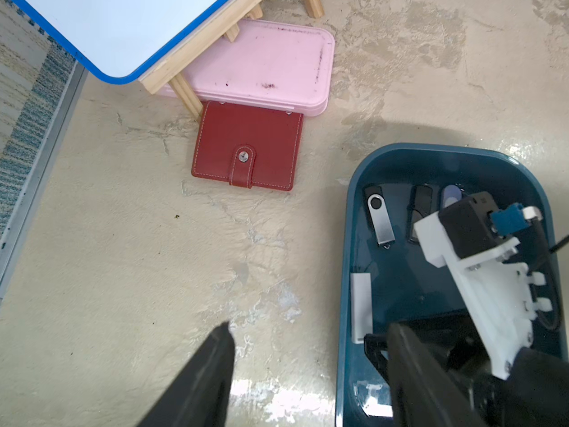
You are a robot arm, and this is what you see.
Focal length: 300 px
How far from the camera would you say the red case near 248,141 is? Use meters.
About 0.306 meters.
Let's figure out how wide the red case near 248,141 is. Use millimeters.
It's about 101 millimeters across.
